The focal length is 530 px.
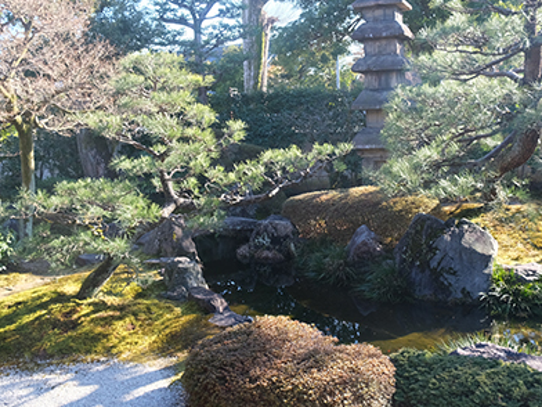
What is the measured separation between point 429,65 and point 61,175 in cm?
1114

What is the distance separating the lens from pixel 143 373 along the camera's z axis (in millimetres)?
4783

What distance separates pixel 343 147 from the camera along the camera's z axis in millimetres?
6533

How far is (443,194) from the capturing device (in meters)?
5.96

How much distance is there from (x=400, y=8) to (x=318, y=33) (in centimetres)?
645

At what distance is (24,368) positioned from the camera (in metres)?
4.99

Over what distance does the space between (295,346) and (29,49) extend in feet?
21.2

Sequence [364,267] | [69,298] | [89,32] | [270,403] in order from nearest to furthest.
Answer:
[270,403], [69,298], [364,267], [89,32]

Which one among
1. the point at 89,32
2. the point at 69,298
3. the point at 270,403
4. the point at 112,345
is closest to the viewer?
the point at 270,403

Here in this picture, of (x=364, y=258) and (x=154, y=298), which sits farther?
(x=364, y=258)

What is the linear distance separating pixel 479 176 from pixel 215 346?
3.86 metres

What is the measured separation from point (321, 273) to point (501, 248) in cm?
259

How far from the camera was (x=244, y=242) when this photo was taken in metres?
9.55

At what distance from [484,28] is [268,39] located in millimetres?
12915

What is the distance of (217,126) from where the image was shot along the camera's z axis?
1434 cm

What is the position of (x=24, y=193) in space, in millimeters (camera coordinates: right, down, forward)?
(-2532, -117, 5645)

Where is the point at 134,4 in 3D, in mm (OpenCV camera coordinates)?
(-3952, -5784, 15373)

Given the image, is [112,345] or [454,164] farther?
[454,164]

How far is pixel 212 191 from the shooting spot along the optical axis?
6581 mm

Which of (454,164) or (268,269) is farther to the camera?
(268,269)

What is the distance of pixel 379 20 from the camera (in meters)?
9.28

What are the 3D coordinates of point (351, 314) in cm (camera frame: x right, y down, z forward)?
(100, 135, 660)

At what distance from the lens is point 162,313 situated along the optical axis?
5.97 metres
